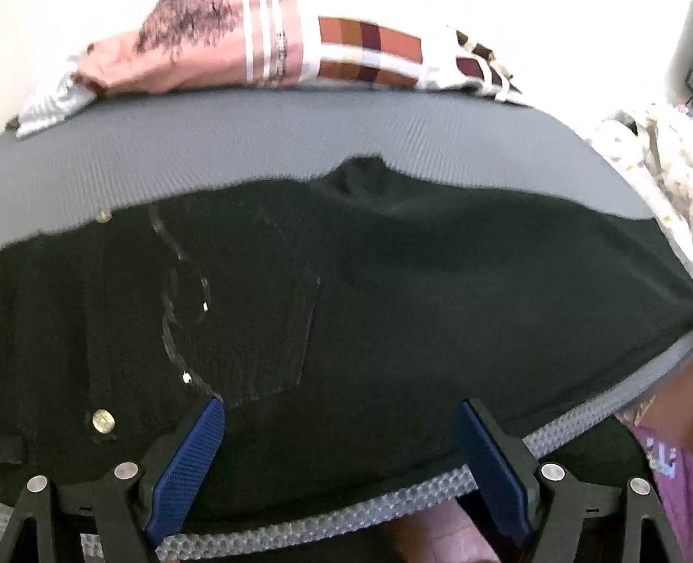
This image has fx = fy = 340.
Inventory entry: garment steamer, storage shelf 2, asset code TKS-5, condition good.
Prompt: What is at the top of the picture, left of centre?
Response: A pink, white and plaid pillow

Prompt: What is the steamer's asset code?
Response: The steamer's asset code is TKS-5.

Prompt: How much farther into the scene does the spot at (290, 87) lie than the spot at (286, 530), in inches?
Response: 13.5

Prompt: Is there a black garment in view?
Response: Yes, a black garment is laid out flat.

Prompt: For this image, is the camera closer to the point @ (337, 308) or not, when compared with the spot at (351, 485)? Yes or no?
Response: No.

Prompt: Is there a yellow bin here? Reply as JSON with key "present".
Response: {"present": false}

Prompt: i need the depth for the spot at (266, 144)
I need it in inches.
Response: 14.0

